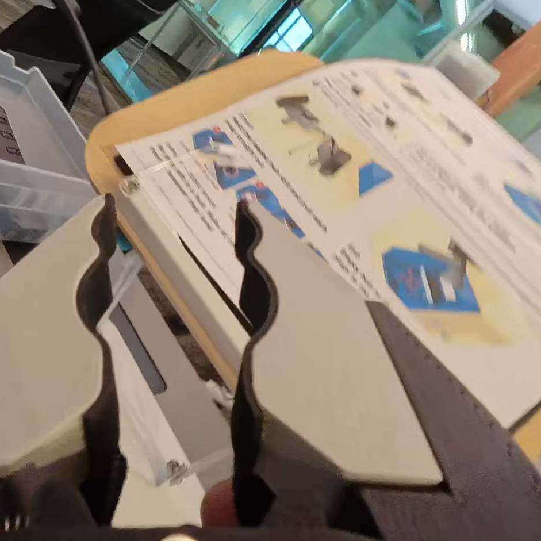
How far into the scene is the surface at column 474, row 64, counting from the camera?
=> Approx. 144.5 cm.
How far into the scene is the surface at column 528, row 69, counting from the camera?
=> Approx. 238.8 cm.
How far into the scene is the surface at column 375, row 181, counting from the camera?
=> Approx. 36.6 cm.
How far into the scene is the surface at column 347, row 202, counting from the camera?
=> Approx. 35.1 cm.
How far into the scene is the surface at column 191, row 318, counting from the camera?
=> Approx. 28.4 cm.
